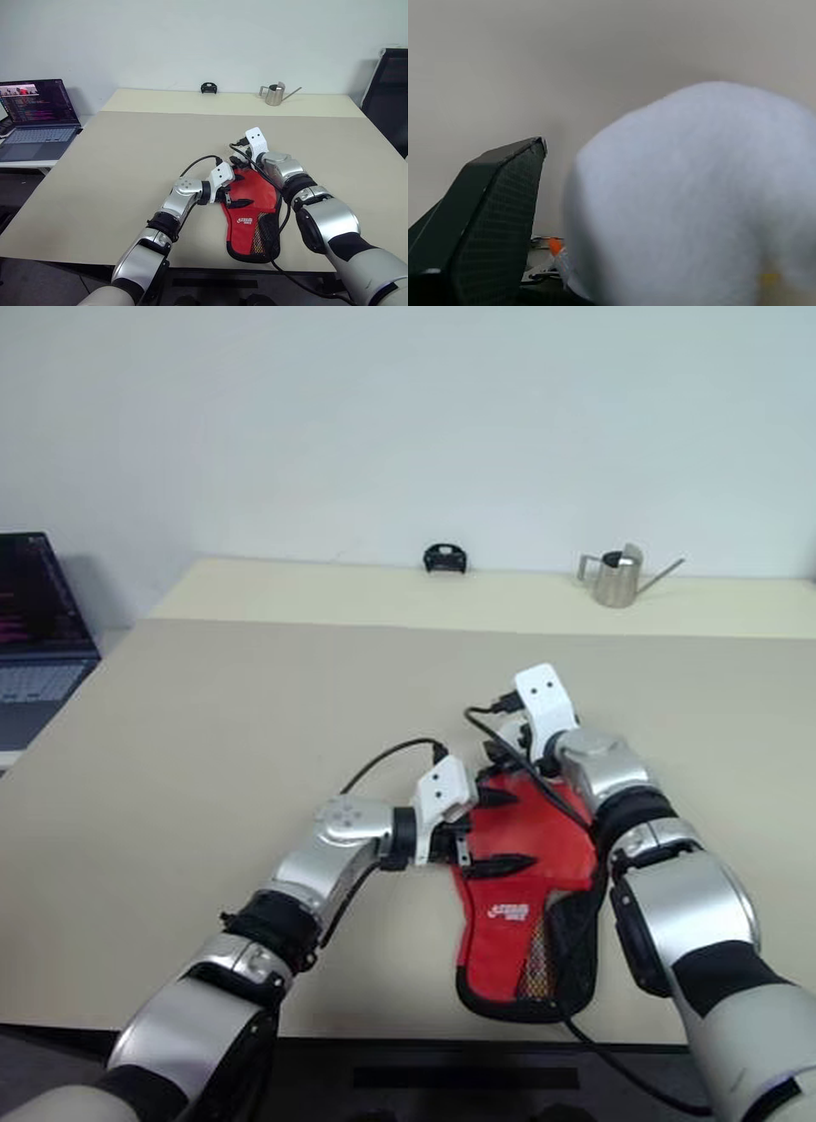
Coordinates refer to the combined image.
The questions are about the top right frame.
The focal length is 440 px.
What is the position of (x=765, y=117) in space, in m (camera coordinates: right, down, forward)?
(0.033, -0.007, 0.090)

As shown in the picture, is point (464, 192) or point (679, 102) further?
point (679, 102)

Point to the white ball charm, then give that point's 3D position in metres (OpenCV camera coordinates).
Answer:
(708,204), at (0.019, 0.010, 0.087)

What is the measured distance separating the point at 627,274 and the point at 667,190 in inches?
0.72

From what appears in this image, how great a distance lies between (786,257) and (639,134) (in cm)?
3.9

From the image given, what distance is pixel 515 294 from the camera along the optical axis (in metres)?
0.083

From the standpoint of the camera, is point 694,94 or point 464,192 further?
point 694,94

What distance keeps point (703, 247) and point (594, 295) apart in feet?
0.086

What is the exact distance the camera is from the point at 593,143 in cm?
10.1

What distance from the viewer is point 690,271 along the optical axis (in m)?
0.087

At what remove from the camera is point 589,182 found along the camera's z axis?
93 mm

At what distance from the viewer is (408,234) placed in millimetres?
67

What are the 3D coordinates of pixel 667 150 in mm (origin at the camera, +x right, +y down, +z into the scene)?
(12, -1, 92)

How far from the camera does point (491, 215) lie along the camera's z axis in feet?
0.239

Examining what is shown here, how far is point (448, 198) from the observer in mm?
71

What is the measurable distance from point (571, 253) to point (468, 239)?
3.7 cm

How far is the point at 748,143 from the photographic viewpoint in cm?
8.7
